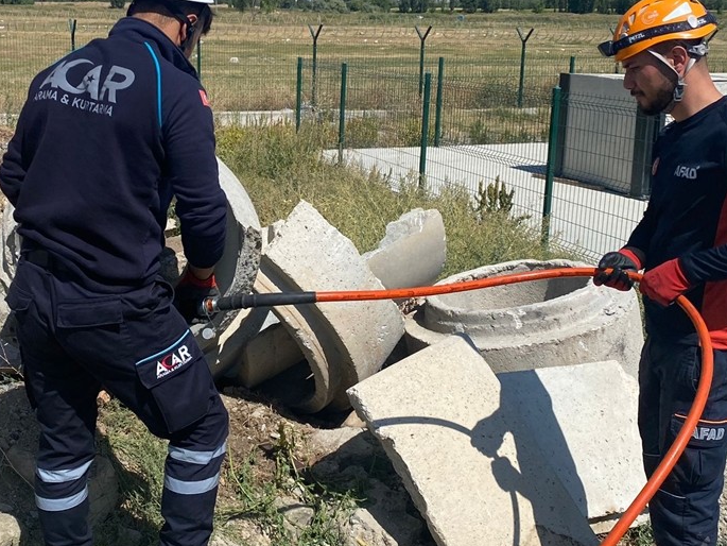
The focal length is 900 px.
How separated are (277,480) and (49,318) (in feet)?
5.60

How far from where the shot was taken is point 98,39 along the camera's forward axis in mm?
2593

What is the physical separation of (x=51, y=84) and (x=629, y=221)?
7.40m

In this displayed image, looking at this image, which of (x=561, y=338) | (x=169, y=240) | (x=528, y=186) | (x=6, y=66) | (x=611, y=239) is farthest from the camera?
(x=6, y=66)

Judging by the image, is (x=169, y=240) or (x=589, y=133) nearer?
(x=169, y=240)

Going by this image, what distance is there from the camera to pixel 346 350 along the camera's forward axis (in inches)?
166

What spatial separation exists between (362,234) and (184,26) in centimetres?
386

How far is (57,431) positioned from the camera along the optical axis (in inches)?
115

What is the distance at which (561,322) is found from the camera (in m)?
4.50

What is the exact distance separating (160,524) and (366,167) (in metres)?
8.09

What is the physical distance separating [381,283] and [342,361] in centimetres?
60

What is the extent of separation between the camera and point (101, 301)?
2.66m

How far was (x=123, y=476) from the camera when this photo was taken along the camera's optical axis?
3.88 meters

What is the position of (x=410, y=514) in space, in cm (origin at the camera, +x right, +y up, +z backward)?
(19, -104, -400)

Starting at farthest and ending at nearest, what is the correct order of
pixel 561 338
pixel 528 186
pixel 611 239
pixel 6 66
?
pixel 6 66 → pixel 528 186 → pixel 611 239 → pixel 561 338

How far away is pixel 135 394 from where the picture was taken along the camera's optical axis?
2805 mm

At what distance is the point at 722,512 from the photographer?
13.0 feet

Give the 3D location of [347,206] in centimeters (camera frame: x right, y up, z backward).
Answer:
(-13, 54, -730)

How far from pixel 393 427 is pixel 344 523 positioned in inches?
21.2

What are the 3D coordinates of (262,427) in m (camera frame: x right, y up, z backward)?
(-0.51, -0.77, -4.51)

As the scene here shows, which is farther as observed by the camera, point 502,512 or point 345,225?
point 345,225

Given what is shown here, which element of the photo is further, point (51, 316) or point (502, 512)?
point (502, 512)

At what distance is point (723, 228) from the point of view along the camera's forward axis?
3020 millimetres
